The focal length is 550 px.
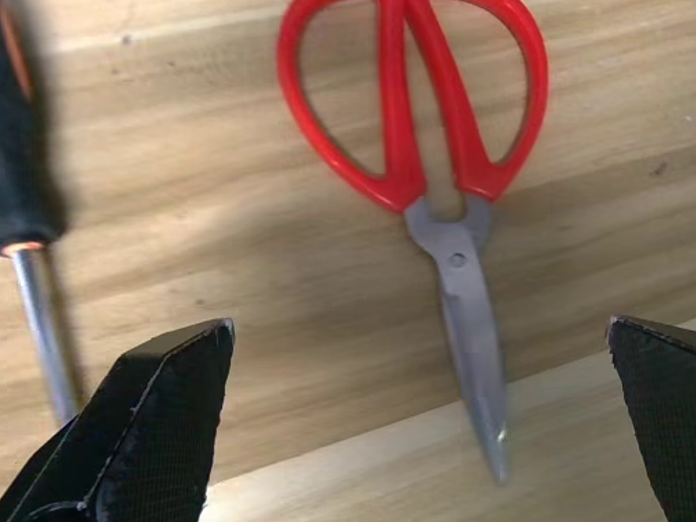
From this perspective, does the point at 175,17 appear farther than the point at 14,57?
Yes

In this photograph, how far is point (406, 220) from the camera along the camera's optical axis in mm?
177

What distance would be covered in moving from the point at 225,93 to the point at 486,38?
0.099 metres

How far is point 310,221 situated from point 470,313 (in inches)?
2.35

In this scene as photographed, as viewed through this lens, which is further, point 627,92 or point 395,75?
point 627,92

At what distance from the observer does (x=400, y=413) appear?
0.170m

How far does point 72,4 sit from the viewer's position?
189mm

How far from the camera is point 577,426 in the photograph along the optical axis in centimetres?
17.4

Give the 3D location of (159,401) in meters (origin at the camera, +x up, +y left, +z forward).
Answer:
(-0.019, 0.025, 0.071)

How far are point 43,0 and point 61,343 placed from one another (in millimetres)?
115

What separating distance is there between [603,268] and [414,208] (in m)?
0.073

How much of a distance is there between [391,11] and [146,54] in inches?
3.29

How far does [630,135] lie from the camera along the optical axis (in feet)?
0.671

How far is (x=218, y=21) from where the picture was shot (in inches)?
7.71

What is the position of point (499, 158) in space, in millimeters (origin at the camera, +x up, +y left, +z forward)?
(36, -54, 195)

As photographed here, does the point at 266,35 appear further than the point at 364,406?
Yes

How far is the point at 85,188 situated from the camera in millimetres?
175

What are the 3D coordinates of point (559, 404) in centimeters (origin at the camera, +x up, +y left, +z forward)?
(-4.8, -7.0, 17.6)

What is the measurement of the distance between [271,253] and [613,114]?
0.139 metres

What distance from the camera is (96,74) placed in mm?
185

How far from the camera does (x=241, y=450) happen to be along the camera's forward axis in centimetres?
16.2
